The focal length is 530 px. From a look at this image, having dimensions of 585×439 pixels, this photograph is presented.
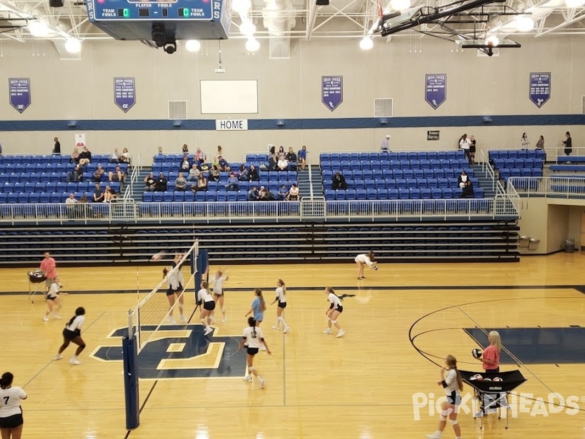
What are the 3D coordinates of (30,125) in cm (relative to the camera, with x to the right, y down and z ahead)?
(-1486, -533, 2958)

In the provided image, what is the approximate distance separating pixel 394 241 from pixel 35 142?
20880 mm

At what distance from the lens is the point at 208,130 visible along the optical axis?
1171 inches

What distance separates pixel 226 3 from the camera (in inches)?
315

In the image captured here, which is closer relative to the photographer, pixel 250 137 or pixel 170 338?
pixel 170 338

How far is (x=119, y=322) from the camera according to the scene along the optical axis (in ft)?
47.5

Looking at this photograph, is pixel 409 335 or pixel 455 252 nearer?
pixel 409 335

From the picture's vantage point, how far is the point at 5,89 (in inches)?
1153

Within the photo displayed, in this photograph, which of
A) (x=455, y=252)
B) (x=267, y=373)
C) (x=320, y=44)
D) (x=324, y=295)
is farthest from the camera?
(x=320, y=44)

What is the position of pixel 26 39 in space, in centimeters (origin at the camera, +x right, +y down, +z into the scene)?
(-1467, -988, 2871)

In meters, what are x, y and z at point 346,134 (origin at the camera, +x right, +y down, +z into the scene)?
(3.09, -4.83, 30.18)

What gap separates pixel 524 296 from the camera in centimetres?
1722

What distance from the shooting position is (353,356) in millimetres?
11881

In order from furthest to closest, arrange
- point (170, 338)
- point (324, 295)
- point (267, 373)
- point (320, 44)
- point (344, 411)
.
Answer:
point (320, 44)
point (324, 295)
point (170, 338)
point (267, 373)
point (344, 411)

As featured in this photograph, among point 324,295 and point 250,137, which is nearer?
point 324,295

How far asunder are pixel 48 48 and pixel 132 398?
26.4 metres

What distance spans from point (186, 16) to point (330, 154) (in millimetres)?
21177

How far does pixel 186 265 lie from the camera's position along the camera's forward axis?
21.5 meters

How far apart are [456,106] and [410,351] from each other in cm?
2124

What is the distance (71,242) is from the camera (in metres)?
22.4

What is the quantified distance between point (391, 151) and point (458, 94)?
16.7ft

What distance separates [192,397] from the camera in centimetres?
986

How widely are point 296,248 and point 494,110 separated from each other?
50.0 ft
